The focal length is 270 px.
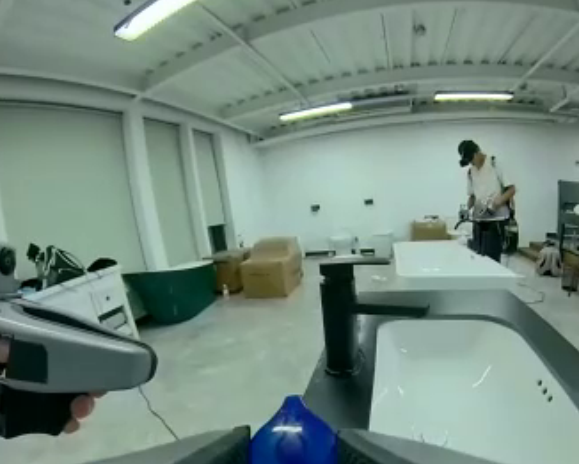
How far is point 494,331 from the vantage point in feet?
1.543

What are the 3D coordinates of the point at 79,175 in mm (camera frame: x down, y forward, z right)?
(-742, 2653, -2328)

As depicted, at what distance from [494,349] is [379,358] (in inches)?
10.42

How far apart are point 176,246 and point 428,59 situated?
4.405 m

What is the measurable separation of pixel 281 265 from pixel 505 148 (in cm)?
454.7

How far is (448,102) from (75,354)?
230.10 inches

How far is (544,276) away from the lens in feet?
9.044

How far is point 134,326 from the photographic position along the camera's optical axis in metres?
2.377

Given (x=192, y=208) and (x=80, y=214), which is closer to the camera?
(x=80, y=214)

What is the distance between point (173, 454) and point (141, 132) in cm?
398.0

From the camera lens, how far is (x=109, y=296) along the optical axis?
7.083 ft

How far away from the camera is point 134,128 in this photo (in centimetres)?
318.9

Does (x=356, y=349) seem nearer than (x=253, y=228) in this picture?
Yes

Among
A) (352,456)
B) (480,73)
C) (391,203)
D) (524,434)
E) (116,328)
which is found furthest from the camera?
(391,203)

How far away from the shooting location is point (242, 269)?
344.2 centimetres

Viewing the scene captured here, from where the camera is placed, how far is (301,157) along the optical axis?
549.8 cm

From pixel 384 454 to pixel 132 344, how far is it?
0.134 m

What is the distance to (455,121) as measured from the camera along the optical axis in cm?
457.1

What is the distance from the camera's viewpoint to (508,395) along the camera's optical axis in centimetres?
32.2

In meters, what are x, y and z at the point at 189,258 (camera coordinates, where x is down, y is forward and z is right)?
(0.371, 4.009, -1.540)

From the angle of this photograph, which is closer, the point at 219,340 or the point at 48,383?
the point at 48,383

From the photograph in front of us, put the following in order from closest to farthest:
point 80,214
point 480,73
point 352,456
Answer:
point 352,456 < point 80,214 < point 480,73

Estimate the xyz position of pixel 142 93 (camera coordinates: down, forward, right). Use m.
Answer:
(-1.769, 3.066, -1.763)
